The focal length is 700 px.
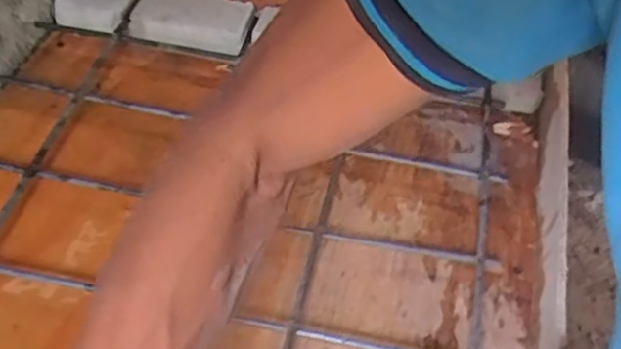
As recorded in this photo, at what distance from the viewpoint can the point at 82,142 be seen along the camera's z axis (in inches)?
29.49

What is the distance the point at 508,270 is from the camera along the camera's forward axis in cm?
65.8

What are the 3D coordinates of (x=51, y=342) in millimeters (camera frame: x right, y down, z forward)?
(-222, 144, 585)

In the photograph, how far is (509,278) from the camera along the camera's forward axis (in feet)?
2.15

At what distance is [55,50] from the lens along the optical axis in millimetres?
877

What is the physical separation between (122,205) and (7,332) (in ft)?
0.53

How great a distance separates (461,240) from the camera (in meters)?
0.68

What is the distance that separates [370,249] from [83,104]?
35.9 cm

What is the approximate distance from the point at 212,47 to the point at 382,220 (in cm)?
32.4

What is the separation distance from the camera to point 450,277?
2.148ft

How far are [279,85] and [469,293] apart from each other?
15.49 inches

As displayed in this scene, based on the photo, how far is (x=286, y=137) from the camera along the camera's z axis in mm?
321

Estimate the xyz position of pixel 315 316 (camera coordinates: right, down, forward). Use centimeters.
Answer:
(0.4, 12.6, 61.7)

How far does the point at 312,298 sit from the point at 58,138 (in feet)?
1.08

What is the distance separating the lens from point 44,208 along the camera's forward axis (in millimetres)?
683

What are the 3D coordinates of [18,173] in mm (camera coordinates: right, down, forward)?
(-300, -1, 705)

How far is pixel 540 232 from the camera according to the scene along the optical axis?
69.0cm
